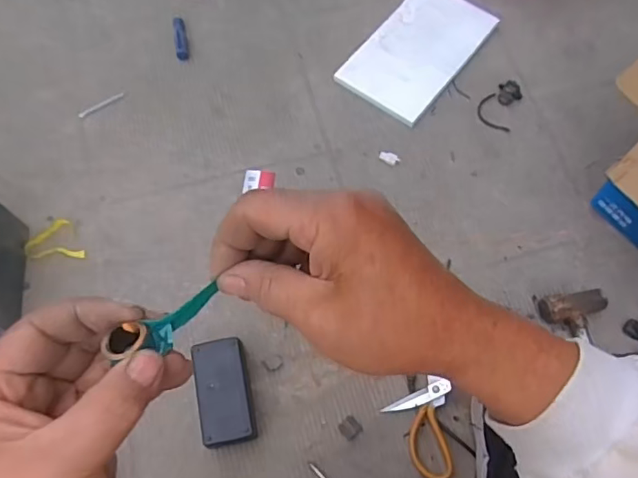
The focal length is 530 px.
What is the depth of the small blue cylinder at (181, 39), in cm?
98.7
